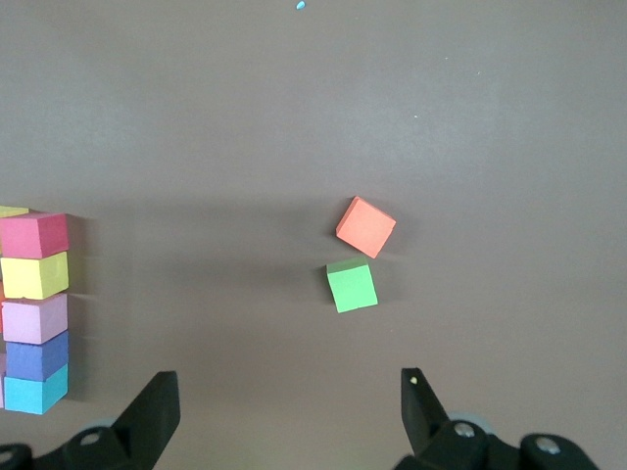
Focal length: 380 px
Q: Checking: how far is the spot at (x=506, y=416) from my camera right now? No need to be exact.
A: Roughly 0.62 m.
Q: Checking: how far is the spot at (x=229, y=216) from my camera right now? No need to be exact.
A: Roughly 0.58 m.
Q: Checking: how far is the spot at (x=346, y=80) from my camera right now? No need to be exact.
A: Roughly 0.53 m.
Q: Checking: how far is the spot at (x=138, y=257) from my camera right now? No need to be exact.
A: Roughly 0.60 m.
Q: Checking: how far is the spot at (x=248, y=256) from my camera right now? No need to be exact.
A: Roughly 0.59 m.
